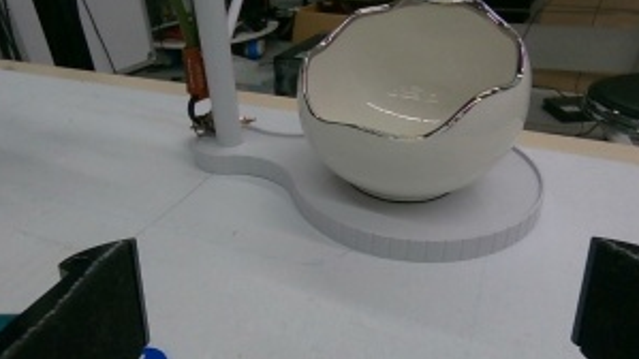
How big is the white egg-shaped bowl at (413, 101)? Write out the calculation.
Actual size ≈ 12.8 cm
Edges: (328, 168), (504, 23)
Apparent size = √((504 - 328)² + (168 - 23)²) = 228 px
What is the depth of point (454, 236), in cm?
25.9
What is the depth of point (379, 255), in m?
0.27
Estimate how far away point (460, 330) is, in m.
0.22
